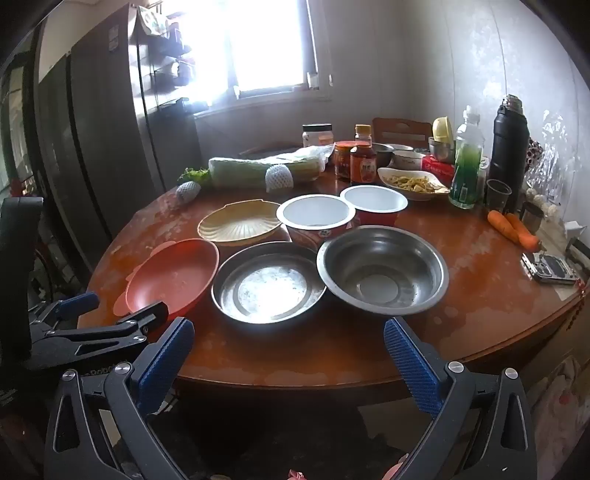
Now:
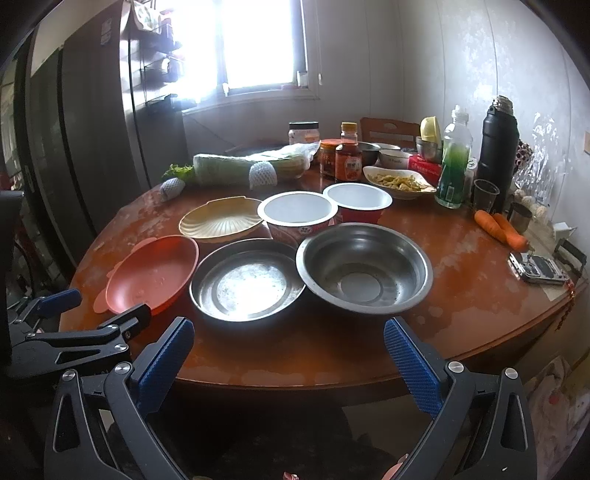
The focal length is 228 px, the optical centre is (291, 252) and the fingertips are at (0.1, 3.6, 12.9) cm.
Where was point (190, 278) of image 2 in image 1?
[212, 281]
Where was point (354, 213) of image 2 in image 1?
[371, 215]
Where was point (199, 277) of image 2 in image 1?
[220, 280]
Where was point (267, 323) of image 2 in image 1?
[290, 324]
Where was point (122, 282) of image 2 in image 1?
[142, 286]
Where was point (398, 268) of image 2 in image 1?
[415, 270]
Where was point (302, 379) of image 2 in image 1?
[325, 379]
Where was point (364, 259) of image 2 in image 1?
[382, 261]
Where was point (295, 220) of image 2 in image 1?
[314, 223]
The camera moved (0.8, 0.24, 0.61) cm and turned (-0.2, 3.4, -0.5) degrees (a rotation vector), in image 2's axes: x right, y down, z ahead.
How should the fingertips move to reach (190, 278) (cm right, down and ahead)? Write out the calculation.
In image 1: (212, 281)
Lens distortion: small
With the camera's turn undone = (212, 281) rotated by (0.2, -3.4, 0.5) degrees = (196, 280)
Parallax in x = 196 - 190 = 6 px, too small to triangulate
Depth ~ 24.1 cm
Right of the camera ~ -11.5 cm
Down from the camera ~ 2.9 cm
Offset = (right, down, depth) - fingertips = (-11.5, 2.9, 24.1) - (0.1, 3.6, 12.9) = (-11.6, -0.7, 11.2) cm
If I closed now, would that point be between the fingertips? no
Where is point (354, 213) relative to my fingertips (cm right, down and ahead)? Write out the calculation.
In image 1: (371, 215)
Lens distortion: small
With the camera's turn undone = (371, 215) rotated by (0.2, -3.4, 0.5) degrees = (356, 216)
Parallax in y = 216 - 213 = 3 px, too small to triangulate
Depth ~ 30.2 cm
Right of the camera ~ 8.6 cm
Down from the camera ~ -5.4 cm
Offset = (right, down, depth) - fingertips = (8.6, -5.4, 30.2) - (0.1, 3.6, 12.9) = (8.5, -9.0, 17.3) cm
If I closed now, would that point be between the fingertips? no
